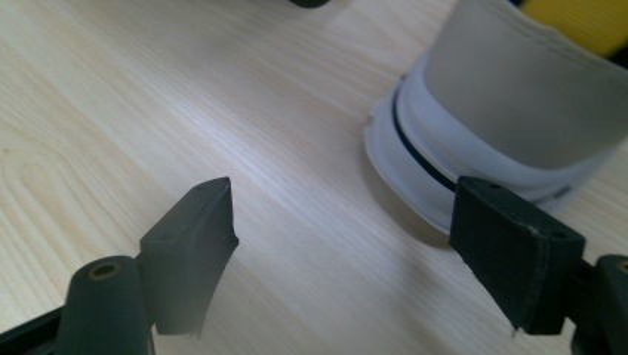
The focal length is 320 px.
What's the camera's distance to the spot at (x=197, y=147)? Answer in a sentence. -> From the viewpoint of this photo, the spot at (x=197, y=147) is 0.150 m away.
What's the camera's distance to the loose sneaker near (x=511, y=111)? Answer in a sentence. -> From the viewpoint of this photo, the loose sneaker near (x=511, y=111) is 0.097 m away.
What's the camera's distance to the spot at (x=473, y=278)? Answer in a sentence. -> From the viewpoint of this photo, the spot at (x=473, y=278) is 0.120 m away.
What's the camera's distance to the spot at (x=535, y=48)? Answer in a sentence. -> From the viewpoint of this photo, the spot at (x=535, y=48) is 0.084 m away.
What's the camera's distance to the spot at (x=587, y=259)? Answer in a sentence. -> From the viewpoint of this photo, the spot at (x=587, y=259) is 0.121 m away.
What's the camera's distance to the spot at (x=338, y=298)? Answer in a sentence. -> From the viewpoint of this photo, the spot at (x=338, y=298) is 0.120 m away.
